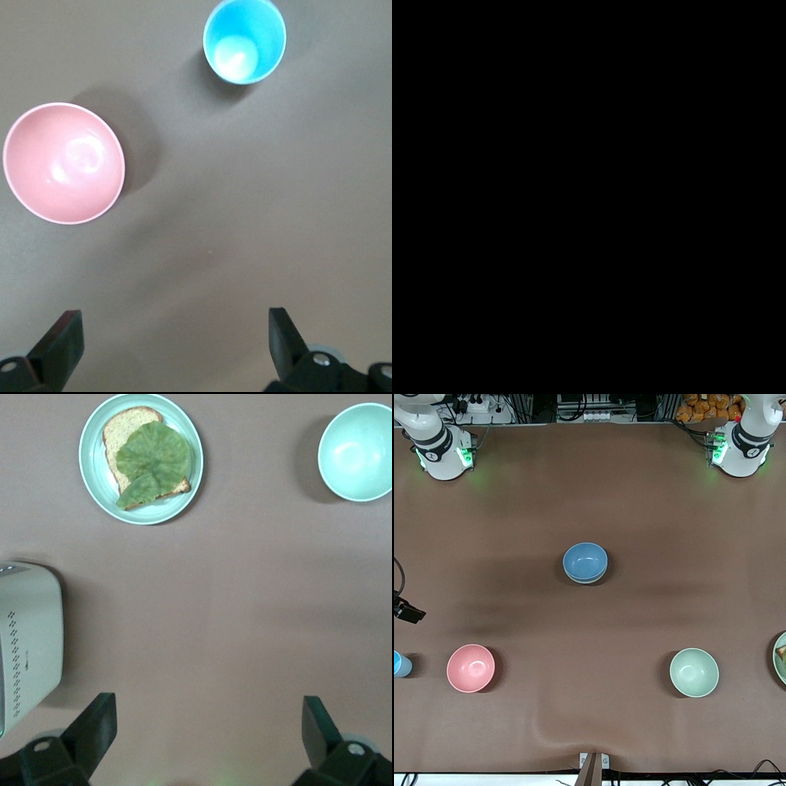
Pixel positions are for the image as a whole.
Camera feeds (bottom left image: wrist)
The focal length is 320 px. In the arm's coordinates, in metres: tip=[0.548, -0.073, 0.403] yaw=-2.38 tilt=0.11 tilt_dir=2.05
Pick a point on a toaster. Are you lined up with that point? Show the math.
Toaster: pixel (16, 638)
Spot straight below the gripper: (231, 583)
Gap right in the image ≈ -0.306 m
Gap up in the image ≈ -0.053 m
Image right, in the arm's axes = (cos(yaw), sin(yaw)) = (cos(-2.38), sin(-2.38)) = (-0.724, -0.690)
Image up, in the arm's axes = (-sin(yaw), cos(yaw)) = (0.690, -0.724)
Move = gap right × image right + gap up × image up = -0.306 × (-0.724, -0.690) + (-0.053) × (0.690, -0.724) = (0.185, 0.250) m
New position = tip + move = (0.548, -0.073) + (0.185, 0.250) = (0.733, 0.177) m
Length of the move = √(0.185² + 0.250²) = 0.311 m
Lined up (within 0.02 m)? 0.311 ≥ 0.02, so no
